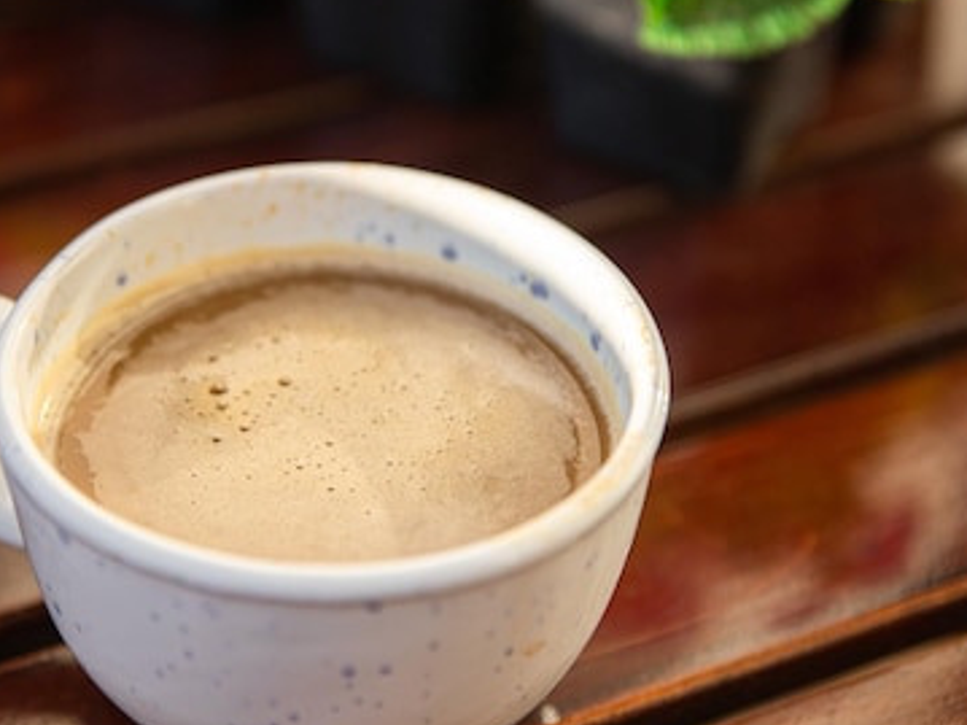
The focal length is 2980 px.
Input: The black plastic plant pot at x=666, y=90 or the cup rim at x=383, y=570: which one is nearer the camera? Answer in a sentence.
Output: Of the black plastic plant pot at x=666, y=90 and the cup rim at x=383, y=570, the camera is closer to the cup rim.
